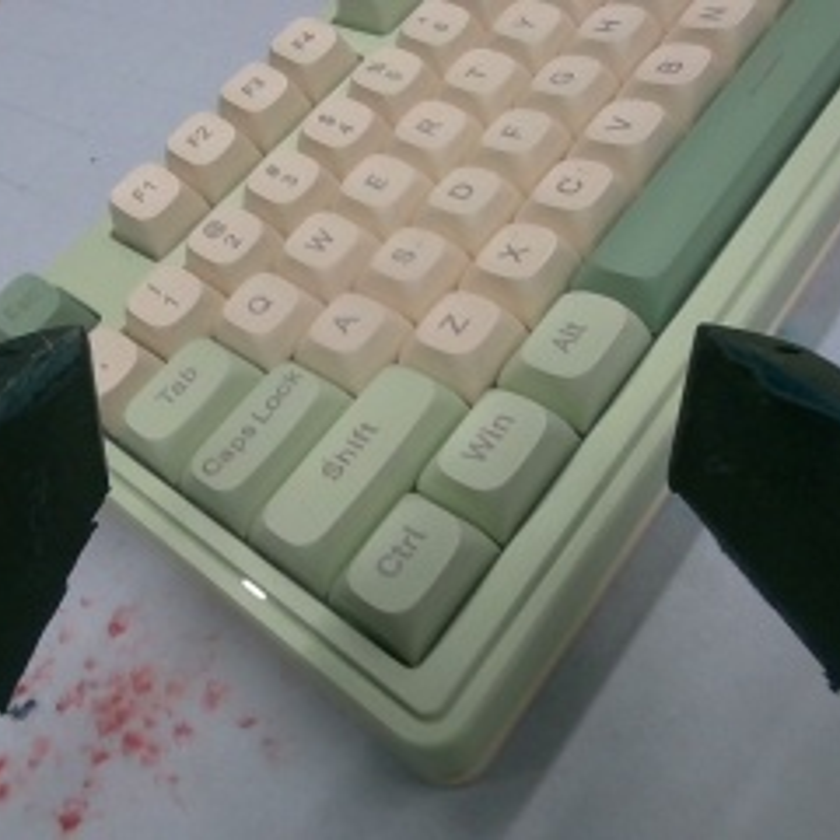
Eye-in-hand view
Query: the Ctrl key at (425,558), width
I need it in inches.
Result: Around 0.6 in
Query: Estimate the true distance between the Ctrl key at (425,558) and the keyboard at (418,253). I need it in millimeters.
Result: Around 62 mm
